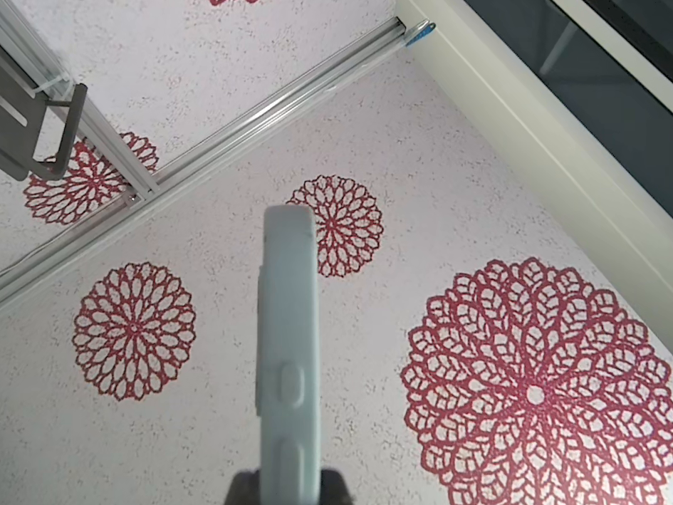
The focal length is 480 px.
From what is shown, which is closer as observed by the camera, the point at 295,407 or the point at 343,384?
the point at 295,407

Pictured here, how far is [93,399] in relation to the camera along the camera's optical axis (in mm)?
737

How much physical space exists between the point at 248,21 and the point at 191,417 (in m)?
0.558

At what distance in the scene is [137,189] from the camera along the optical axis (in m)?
0.747

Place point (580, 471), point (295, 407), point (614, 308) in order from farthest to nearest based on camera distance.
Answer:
point (614, 308) > point (580, 471) > point (295, 407)

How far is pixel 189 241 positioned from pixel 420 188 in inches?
15.91

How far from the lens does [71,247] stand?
773 mm

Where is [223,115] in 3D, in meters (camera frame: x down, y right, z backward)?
(-0.219, -0.197, -0.785)

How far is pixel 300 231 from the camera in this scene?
9.4 centimetres

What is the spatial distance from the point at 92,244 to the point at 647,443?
2.930 ft

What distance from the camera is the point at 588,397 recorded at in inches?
29.49

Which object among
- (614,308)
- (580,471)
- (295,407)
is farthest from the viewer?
(614,308)

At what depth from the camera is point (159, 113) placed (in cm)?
68.5

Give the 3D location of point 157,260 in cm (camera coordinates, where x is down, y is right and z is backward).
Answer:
(1.2, -31.0, -79.2)

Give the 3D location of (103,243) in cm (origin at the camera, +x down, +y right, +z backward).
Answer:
(-1.5, -40.8, -79.4)

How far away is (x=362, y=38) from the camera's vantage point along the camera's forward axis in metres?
0.867

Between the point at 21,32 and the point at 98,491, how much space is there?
1.994 feet

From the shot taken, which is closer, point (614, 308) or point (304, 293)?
point (304, 293)

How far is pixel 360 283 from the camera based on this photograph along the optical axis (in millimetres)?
786

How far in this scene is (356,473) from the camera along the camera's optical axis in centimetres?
71.8

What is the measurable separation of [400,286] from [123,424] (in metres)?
0.478

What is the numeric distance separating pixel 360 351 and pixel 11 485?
1.861 ft
